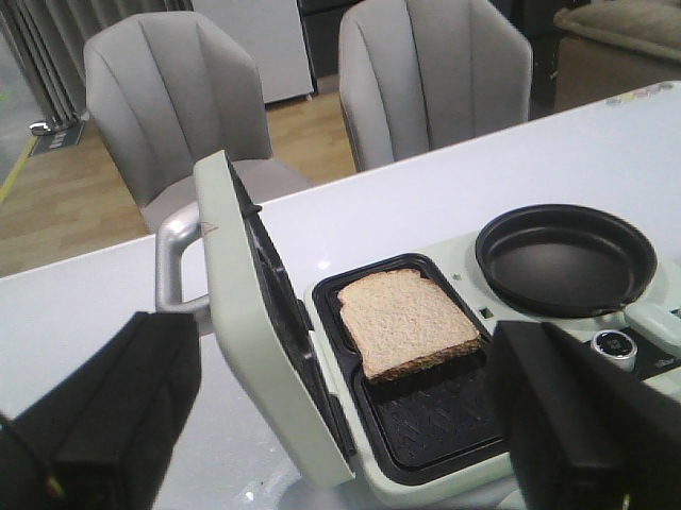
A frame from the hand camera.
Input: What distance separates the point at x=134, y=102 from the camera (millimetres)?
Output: Roughly 1494 millimetres from the viewpoint.
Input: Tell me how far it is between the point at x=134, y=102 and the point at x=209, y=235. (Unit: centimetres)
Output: About 131.2 centimetres.
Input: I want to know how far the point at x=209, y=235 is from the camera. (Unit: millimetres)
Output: Estimated at 340 millimetres.
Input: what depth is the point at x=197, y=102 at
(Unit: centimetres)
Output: 158.5 centimetres, roughly.
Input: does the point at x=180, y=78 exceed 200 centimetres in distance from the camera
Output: no
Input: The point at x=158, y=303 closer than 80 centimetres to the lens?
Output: yes
